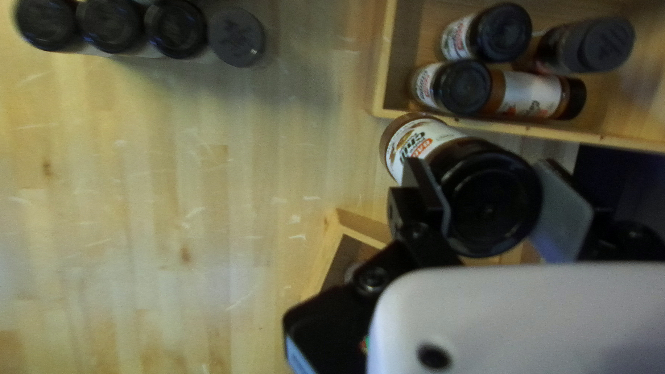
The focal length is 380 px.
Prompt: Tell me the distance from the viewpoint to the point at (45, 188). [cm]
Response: 41.8

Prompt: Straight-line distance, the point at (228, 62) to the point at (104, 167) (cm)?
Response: 22.5

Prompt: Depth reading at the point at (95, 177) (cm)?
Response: 41.8

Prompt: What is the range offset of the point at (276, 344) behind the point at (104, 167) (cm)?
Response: 8.6

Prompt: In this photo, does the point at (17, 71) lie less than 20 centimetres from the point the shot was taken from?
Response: No

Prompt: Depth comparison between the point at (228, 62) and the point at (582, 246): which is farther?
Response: point at (228, 62)

